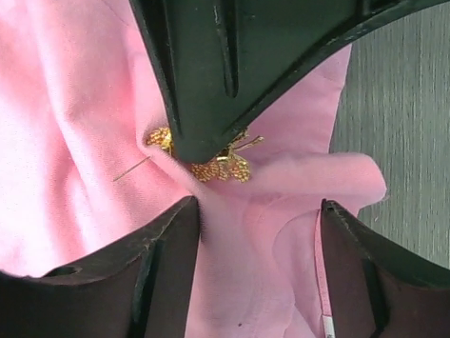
How big is the sideways gap from the hand to the cloth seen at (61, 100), and which way? Answer: 8.1 cm left
How far ahead of the fingertips is the cloth, measured along the gripper's pointing direction? Answer: ~3.4 cm
